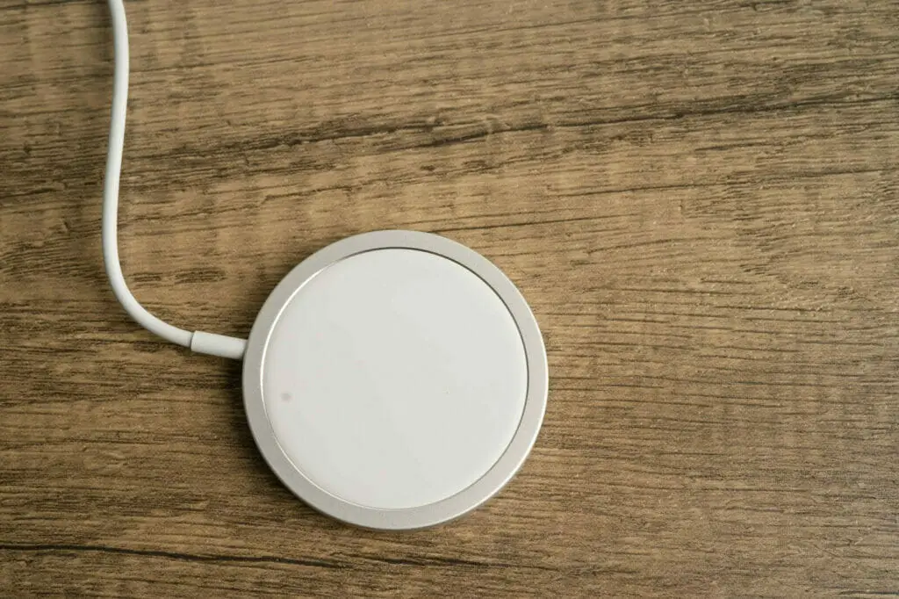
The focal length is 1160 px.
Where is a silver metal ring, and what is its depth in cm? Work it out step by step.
Pixel: (448, 502)
Edges: (246, 371), (545, 398)
Apparent size = √((545 - 246)² + (398 - 371)²) = 300 px
Actual size ≈ 5.6 cm
Distance from the camera = focal length × actual size / apparent size = 1160 × 5.6 / 300 = 21.7 cm
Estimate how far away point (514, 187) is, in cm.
22.7
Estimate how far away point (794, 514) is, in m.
0.21
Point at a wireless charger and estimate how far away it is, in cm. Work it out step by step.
Pixel: (395, 379)
Edges: (244, 399), (546, 361)
Apparent size = √((546 - 244)² + (399 - 361)²) = 304 px
Actual size ≈ 5.6 cm
Distance from the camera = focal length × actual size / apparent size = 1160 × 5.6 / 304 = 21.4 cm
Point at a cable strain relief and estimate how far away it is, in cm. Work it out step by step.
Pixel: (218, 344)
Edges: (190, 340), (246, 350)
Apparent size = √((246 - 190)² + (350 - 340)²) = 57 px
Actual size ≈ 1.0 cm
Distance from the camera = focal length × actual size / apparent size = 1160 × 1.0 / 57 = 20.4 cm
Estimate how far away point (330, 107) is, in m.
0.23
